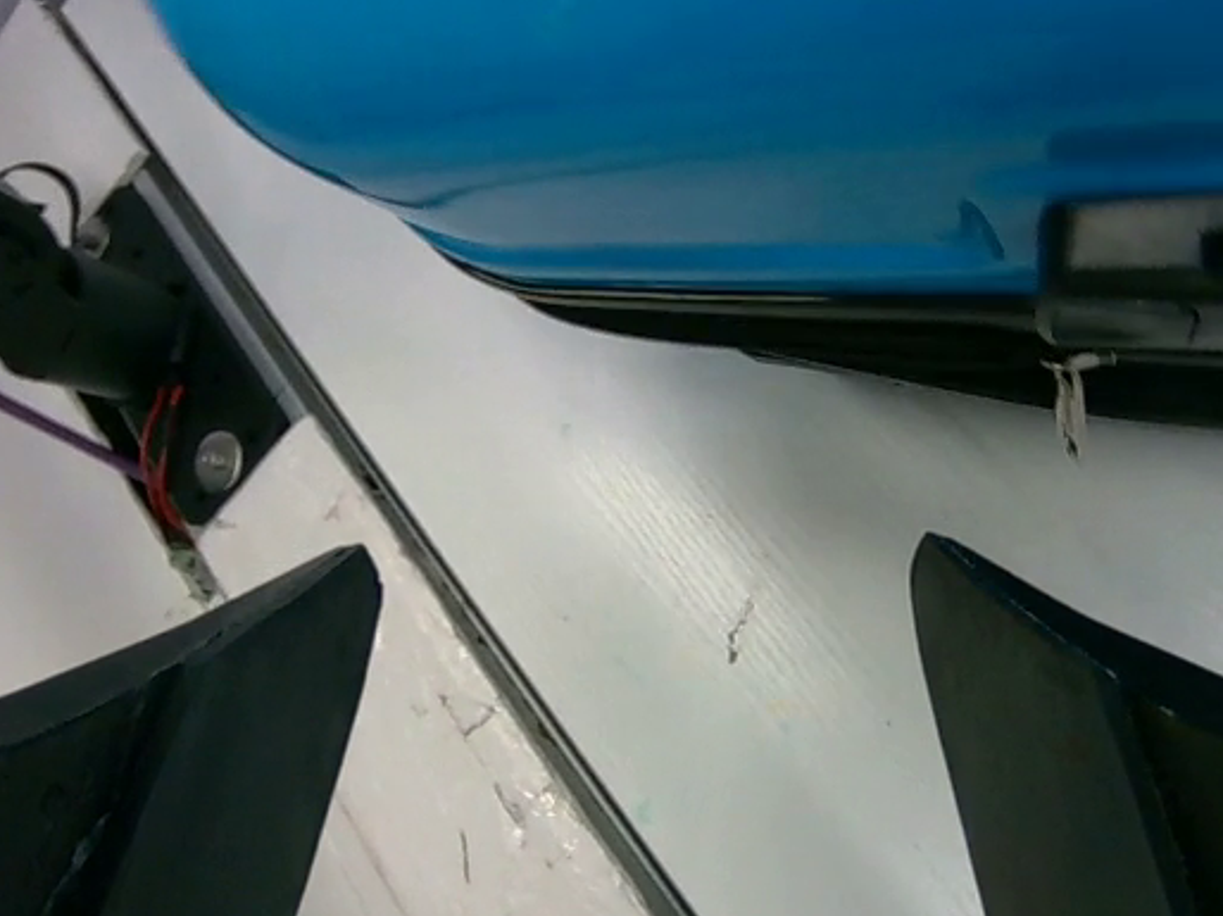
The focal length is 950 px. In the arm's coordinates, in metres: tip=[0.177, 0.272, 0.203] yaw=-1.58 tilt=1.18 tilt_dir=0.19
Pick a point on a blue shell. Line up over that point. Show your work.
Blue shell: at (814, 55)
Going straight down, the gripper lands at: (900, 612)
Gap right in the image ≈ 0.042 m (as if seen from straight overhead; perspective puts the point's pixel left of the landing spot)
Gap up in the image ≈ 0.053 m
Image right, in the arm's axes = (cos(yaw), sin(yaw)) = (cos(-1.58), sin(-1.58)) = (-0.009, -1.000)
Image up, in the arm's axes = (-sin(yaw), cos(yaw)) = (1.000, -0.009)
Move = gap right * image right + gap up * image up = 0.042 * (-0.009, -1.000) + 0.053 * (1.000, -0.009) = (0.053, -0.042) m
Goal = tip + move = (0.177, 0.272) + (0.053, -0.042) = (0.230, 0.230) m
Distance to move = sqrt(0.053^2 + (-0.042)^2) = 0.068 m
Lined up before moving (within 0.02 m)? 0.068 >= 0.02, so no
